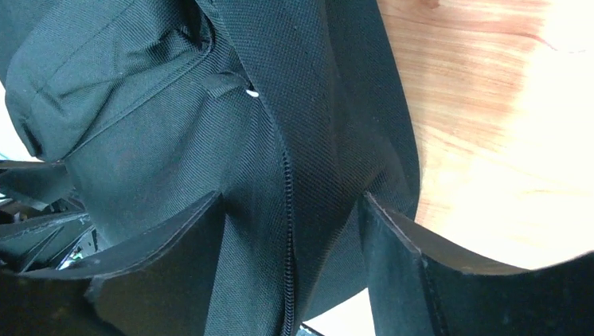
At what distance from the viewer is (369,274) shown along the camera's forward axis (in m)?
0.13

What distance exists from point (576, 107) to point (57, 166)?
41.0cm

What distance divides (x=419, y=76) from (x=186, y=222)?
139 mm

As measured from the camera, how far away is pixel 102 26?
0.16 m

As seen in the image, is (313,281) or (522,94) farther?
(522,94)

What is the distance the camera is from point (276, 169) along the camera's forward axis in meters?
0.13

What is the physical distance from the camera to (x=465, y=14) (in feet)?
0.52

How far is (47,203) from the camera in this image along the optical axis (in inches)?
13.84

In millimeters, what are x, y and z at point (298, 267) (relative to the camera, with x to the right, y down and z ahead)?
(1, 36, 124)

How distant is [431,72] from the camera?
174 mm

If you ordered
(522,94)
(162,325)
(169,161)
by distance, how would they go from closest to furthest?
1. (162,325)
2. (522,94)
3. (169,161)

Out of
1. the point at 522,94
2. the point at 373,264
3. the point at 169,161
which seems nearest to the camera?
the point at 373,264

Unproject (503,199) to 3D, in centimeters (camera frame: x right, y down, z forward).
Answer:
(10.8, 1.6, 18.0)

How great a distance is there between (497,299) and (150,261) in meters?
0.07

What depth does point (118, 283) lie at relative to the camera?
0.06 meters

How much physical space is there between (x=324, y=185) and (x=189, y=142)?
8.1 cm

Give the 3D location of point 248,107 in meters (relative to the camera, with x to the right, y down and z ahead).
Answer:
(-0.021, -0.026, 0.145)

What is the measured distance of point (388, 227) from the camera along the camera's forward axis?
102 mm

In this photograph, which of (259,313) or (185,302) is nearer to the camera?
(185,302)

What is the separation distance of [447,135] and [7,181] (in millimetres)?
379

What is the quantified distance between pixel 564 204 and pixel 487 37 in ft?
0.29

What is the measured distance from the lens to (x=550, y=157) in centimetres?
16.2
